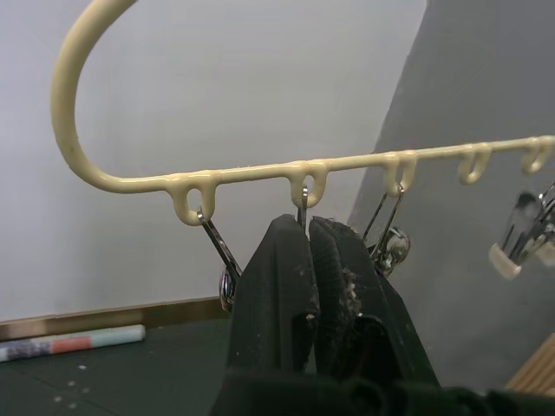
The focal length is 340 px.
From where the camera sits, does pixel (86, 320) lie nearer than pixel (333, 313)? Reply YES or NO. Answer: NO
From this vantage point, how far off is pixel (348, 250)? Answer: 76 millimeters
Can you tell how far pixel (88, 329) is from the camera? Answer: 939 millimeters
Next, the distance between pixel (348, 250) and pixel (272, 234). Answer: 18 millimeters
Is the separation between pixel (290, 297) and the camera under 37 millimeters? Reply YES or NO. Answer: NO
